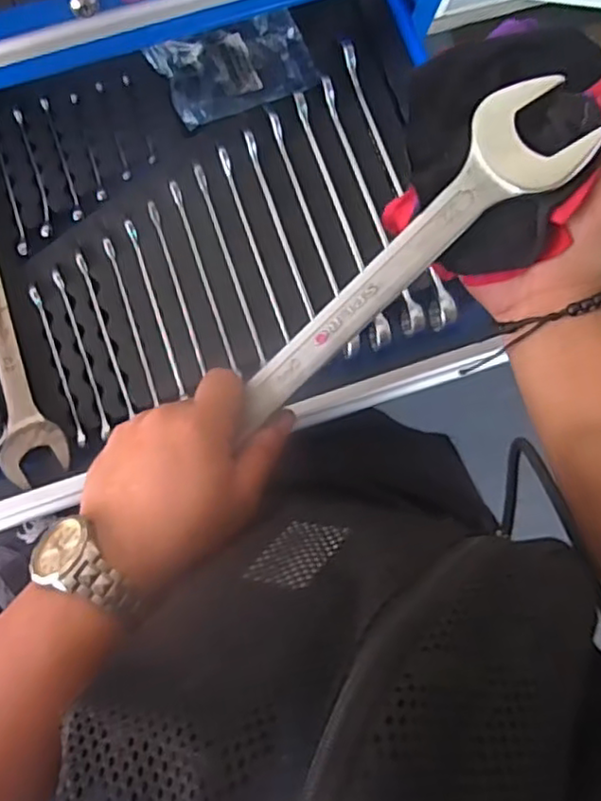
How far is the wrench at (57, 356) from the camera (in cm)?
56.4
